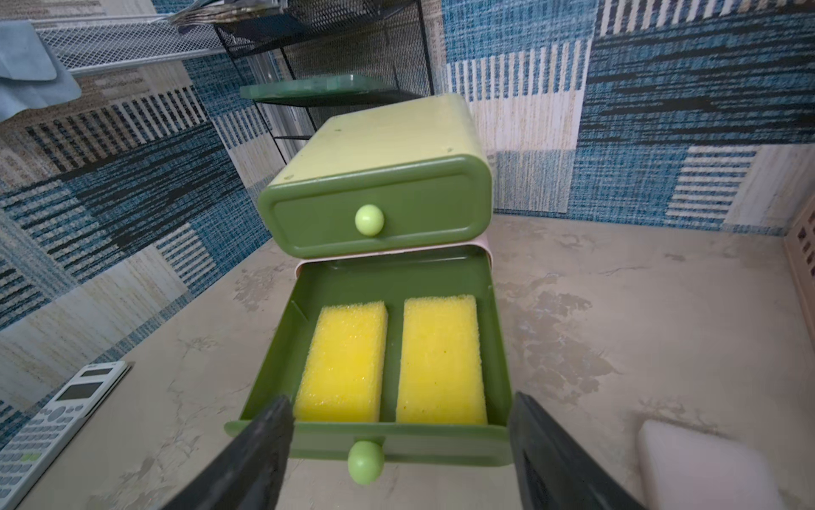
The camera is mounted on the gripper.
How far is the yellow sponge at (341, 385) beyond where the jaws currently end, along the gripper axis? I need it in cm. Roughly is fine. 11
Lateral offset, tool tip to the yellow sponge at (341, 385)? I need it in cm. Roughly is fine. left: 5
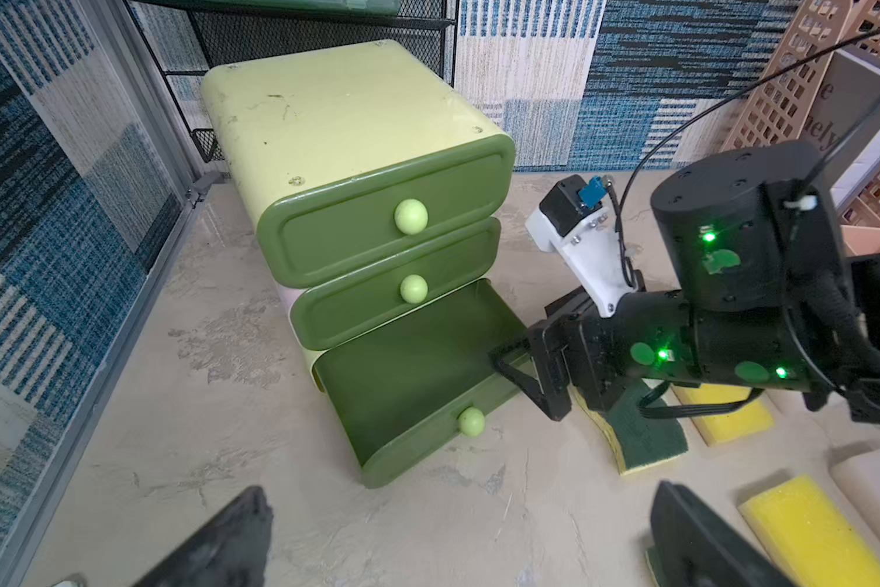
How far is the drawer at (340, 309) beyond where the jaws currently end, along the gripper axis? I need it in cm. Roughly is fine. 21
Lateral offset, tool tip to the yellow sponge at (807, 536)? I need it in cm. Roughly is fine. right: 28
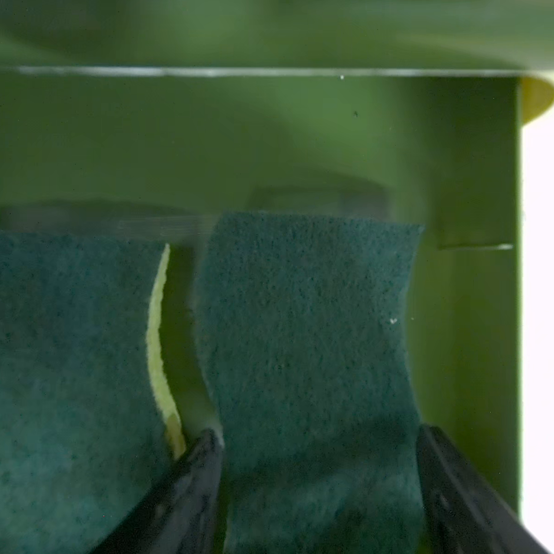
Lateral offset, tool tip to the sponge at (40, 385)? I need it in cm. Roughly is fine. left: 8
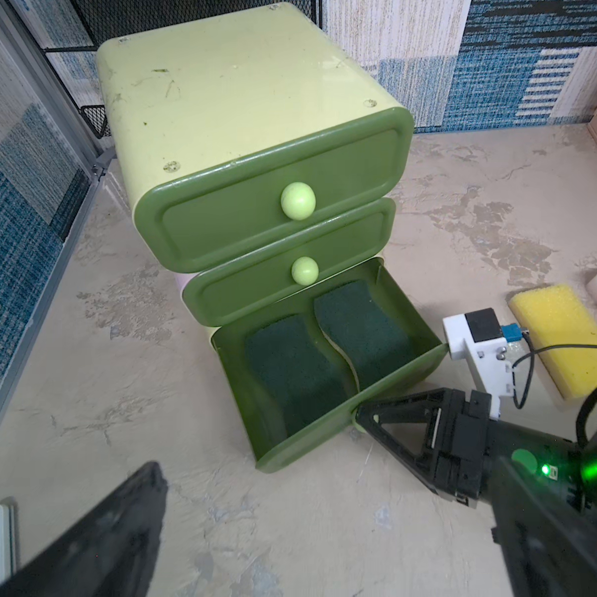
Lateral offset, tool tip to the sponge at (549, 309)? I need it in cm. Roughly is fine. right: 25
